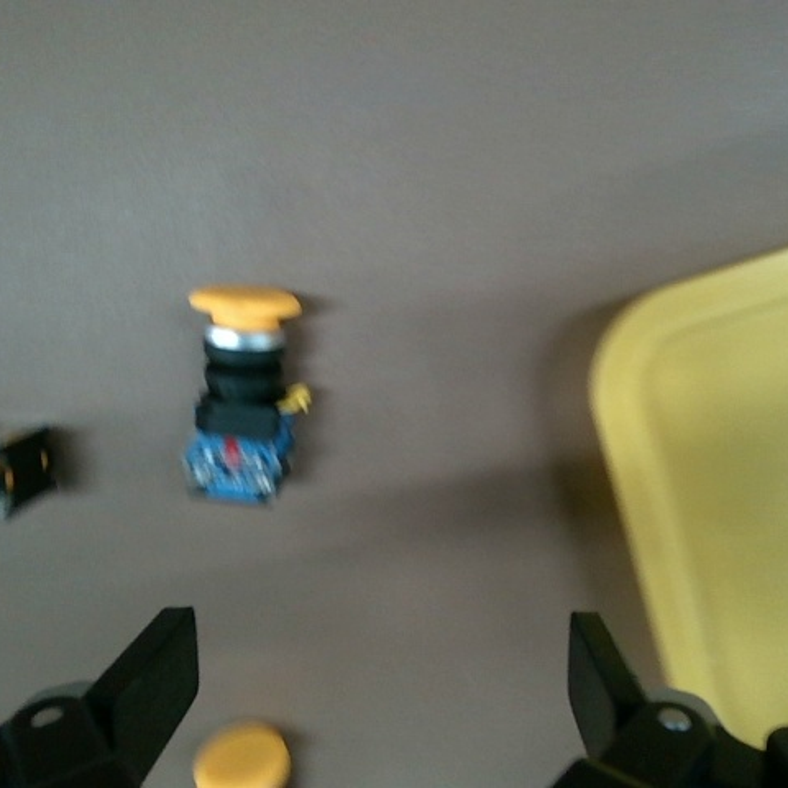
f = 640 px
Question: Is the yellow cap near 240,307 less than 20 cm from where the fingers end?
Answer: Yes

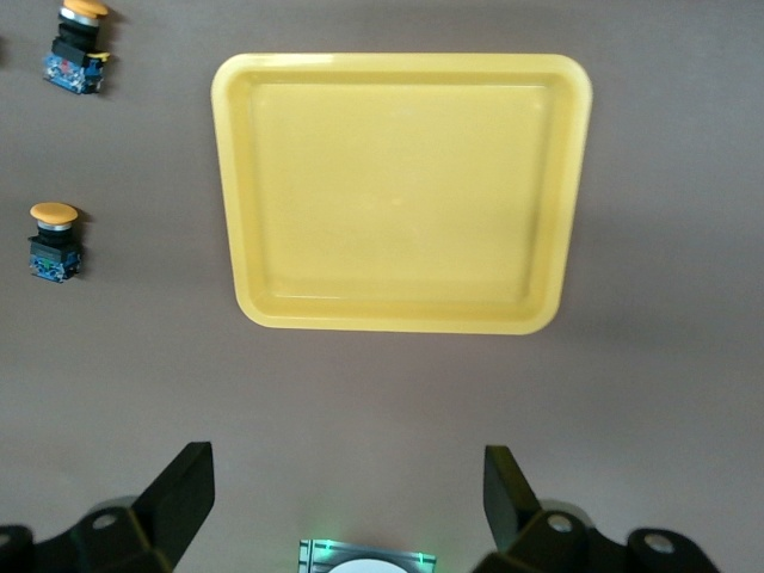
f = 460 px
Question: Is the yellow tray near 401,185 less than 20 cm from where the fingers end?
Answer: No

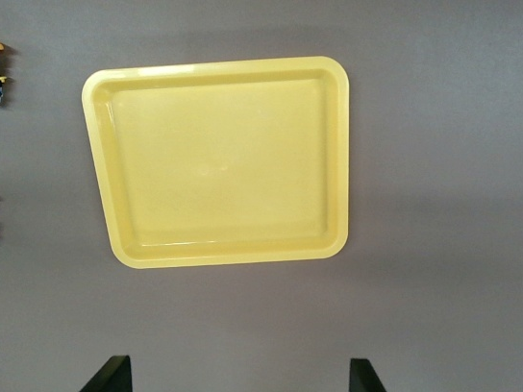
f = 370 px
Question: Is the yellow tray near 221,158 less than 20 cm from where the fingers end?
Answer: No

